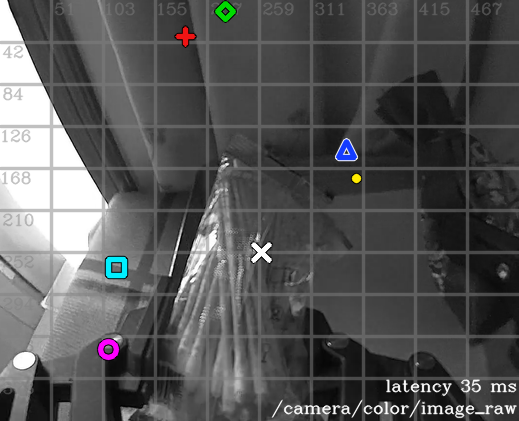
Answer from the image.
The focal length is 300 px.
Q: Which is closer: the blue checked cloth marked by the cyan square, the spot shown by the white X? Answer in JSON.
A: {"value": "spot shown by the white X"}
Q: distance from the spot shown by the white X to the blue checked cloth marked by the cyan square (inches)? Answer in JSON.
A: {"value_in": 7.2}
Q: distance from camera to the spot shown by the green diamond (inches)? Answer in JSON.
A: {"value_in": 5.5}
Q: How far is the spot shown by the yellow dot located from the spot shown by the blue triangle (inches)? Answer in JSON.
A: {"value_in": 1.1}
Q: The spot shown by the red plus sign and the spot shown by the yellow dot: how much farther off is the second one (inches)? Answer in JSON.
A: {"value_in": 3.3}
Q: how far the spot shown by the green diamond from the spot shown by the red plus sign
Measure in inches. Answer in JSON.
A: {"value_in": 1.2}
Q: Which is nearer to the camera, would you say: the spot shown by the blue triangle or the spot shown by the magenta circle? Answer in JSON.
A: {"value": "spot shown by the magenta circle"}
